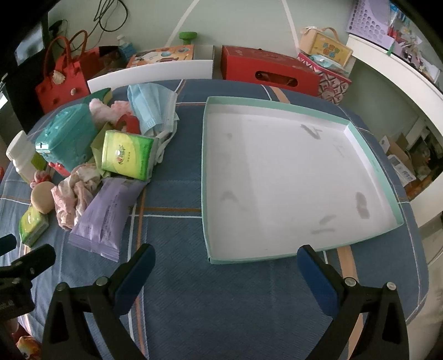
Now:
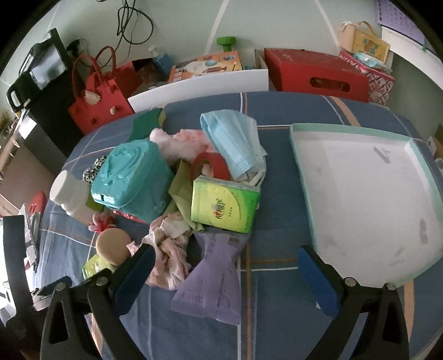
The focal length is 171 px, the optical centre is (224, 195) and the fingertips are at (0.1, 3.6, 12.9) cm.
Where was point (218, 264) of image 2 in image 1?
[108, 198]
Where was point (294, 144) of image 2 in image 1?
[205, 111]
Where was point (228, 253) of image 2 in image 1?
[118, 190]
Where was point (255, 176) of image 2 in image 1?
[160, 133]
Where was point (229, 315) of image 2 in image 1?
[110, 250]
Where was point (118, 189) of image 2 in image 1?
[51, 136]
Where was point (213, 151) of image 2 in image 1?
[132, 114]
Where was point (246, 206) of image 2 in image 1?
[141, 151]
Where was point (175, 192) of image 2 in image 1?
[95, 147]
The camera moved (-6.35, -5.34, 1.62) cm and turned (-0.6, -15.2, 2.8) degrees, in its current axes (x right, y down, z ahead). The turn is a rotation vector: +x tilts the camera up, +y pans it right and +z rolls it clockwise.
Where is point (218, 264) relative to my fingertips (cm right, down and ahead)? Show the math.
Same point in image 1: (108, 198)
Lens distortion: noticeable, but triangulation still works here
Without the rotation = (108, 198) rotated by (0.6, 15.2, -2.8) degrees = (165, 200)
Parallax in y = 200 − 264 = -64 px
Pixels from centre = 200 − 195 = 5 px
Depth = (focal length × move down − pixels from centre × move ahead) ÷ parallax = (171 × (-5.34) − 5 × 1.62) ÷ (-64) = (-913.14 − 8.1) ÷ (-64) = -921.24 ÷ (-64) = 14.4 cm
Right of the camera ≈ -0.5 cm
Down from the camera ≈ 6.2 cm
From the fingertips = (right, down, depth) − fingertips = (-0.5, 6.2, 14.4) − (0.1, 3.6, 12.9) = (-0.6, 2.6, 1.5) cm
Between the fingers? no
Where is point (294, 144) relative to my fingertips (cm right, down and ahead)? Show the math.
Same point in image 1: (205, 111)
Lens distortion: too large to triangulate
Depth by eye ≈ 19.2 cm
Right of the camera ≈ 8.7 cm
Down from the camera ≈ -6.3 cm
From the fingertips = (right, down, depth) − fingertips = (8.7, -6.3, 19.2) − (0.1, 3.6, 12.9) = (8.6, -9.9, 6.3) cm
Between the fingers? no
